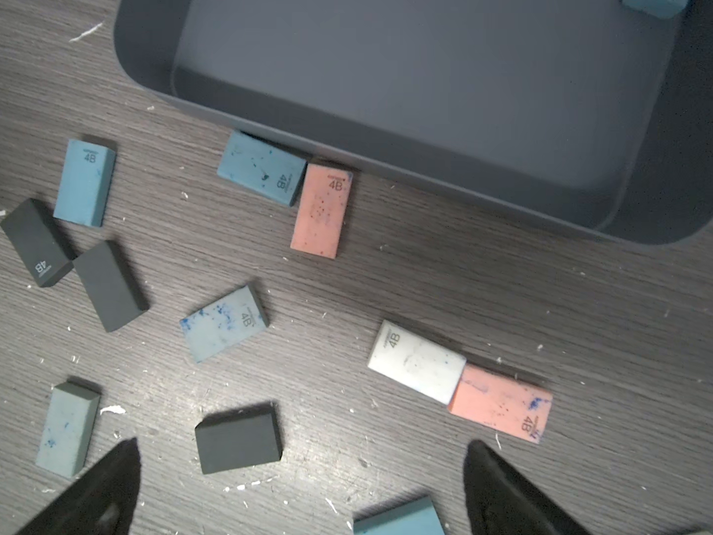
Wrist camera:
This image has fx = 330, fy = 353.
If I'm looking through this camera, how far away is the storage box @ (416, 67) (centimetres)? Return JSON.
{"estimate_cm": 18.5}

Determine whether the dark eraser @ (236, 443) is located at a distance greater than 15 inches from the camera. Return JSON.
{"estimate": false}

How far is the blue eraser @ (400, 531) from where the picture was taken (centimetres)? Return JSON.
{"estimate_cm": 17.8}

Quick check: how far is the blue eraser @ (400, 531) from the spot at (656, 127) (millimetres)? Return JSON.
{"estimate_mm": 227}

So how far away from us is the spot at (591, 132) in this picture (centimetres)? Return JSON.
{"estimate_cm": 18.8}

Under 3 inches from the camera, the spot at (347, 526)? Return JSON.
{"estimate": false}

